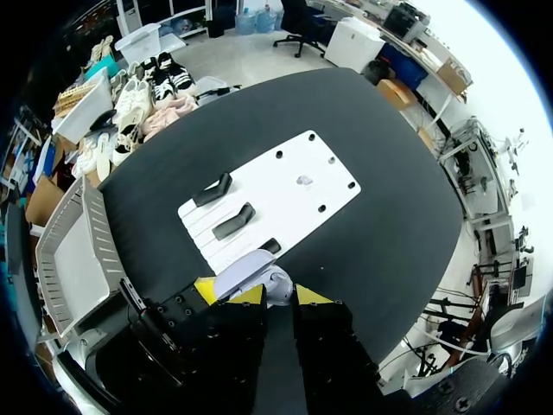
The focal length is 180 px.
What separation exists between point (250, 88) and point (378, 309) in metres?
0.567

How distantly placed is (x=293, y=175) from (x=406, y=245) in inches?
11.41

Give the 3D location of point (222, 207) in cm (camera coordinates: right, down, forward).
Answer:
(-9.3, -1.5, 28.2)

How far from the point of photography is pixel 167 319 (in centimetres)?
10.8

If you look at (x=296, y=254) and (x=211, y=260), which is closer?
(x=211, y=260)

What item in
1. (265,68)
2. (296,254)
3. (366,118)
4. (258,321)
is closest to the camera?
(258,321)

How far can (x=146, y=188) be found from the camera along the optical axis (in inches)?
10.87

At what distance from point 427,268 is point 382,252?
172mm

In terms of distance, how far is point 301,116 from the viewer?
355mm

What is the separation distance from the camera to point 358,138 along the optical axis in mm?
365

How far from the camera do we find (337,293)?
287mm

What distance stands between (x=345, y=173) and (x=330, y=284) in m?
0.207

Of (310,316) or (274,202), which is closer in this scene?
(310,316)

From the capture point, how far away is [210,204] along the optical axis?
0.281 metres

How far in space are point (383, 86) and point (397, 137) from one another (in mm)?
1873

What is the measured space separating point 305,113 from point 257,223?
0.268 meters

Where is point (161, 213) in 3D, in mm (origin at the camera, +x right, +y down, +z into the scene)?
(-209, -5, 272)

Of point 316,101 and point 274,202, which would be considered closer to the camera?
point 274,202

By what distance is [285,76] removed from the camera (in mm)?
385

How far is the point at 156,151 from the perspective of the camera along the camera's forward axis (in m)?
0.294

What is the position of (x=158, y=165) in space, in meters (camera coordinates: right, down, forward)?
(-0.238, -0.101, 0.289)

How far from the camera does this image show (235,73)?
4.384ft

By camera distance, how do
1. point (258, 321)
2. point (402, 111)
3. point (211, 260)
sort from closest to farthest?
point (258, 321), point (211, 260), point (402, 111)
